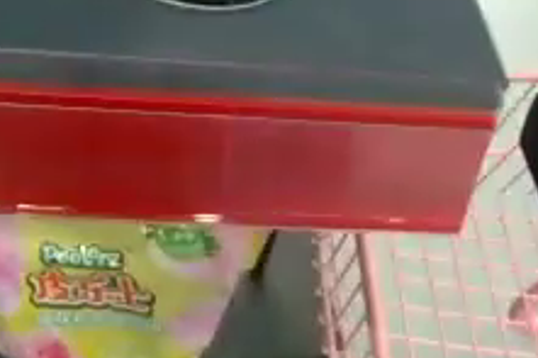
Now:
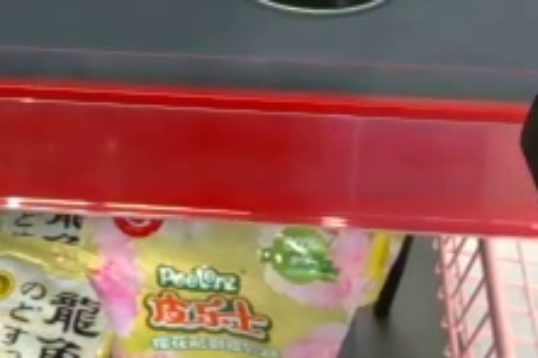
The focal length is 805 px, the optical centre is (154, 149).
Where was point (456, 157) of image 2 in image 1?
[341, 156]
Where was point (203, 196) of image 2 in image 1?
[94, 195]
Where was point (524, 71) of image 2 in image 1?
[410, 75]
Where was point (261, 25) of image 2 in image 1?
[152, 21]
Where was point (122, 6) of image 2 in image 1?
out of view
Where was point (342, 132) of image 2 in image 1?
[233, 132]
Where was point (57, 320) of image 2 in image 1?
out of view
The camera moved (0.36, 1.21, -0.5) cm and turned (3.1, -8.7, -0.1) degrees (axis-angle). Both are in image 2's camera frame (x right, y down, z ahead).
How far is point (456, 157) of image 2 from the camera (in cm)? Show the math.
In image 1: (341, 156)
Lens distortion: small
With the camera's turn undone = (341, 156) rotated by (-3.1, 8.7, 0.1) degrees = (476, 202)
Disparity in y = 202 - 157 = 45 px
Pixels from centre = 202 - 149 = 53 px
Depth = (focal length · move down - pixels from centre · move ahead) / disparity = (805 · 1.21 - 53 · (-0.5)) / 45 = (974.05 - (-26.5)) / 45 = 1000.55 / 45 = 22.2 cm
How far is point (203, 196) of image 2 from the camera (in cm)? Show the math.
In image 1: (94, 195)
Lens distortion: small
With the camera's turn undone = (94, 195) rotated by (-3.1, 8.7, 0.1) degrees = (216, 239)
Disparity in y = 239 - 196 = 43 px
Pixels from centre = 239 - 149 = 90 px
Depth = (focal length · move down - pixels from centre · move ahead) / disparity = (805 · 1.21 - 90 · (-0.5)) / 43 = (974.05 - (-45)) / 43 = 1019.05 / 43 = 23.7 cm
